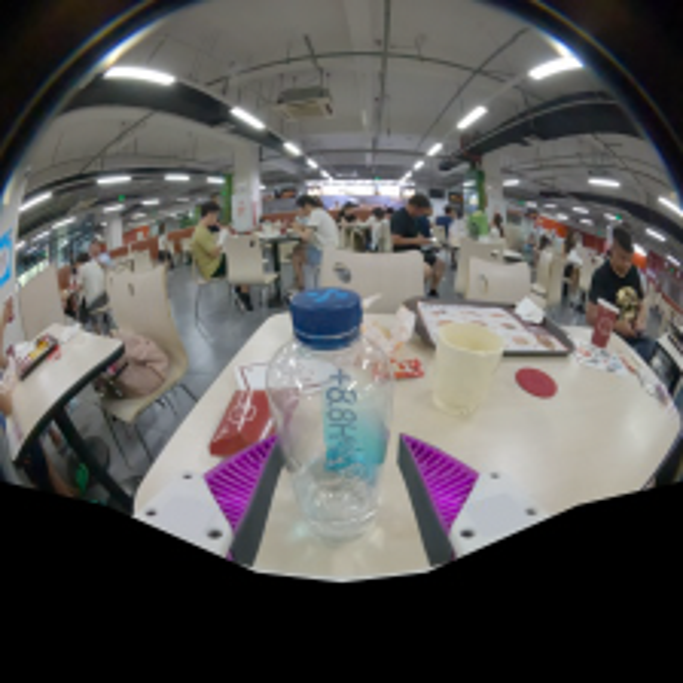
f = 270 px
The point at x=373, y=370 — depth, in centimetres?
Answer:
10.8 centimetres
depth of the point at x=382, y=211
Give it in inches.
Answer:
159.3 inches
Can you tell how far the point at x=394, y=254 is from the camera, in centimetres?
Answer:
83.9 centimetres
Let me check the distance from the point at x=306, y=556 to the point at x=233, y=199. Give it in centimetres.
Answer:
753.6 centimetres
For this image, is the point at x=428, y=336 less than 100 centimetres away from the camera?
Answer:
yes
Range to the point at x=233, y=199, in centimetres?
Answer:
592.6 centimetres
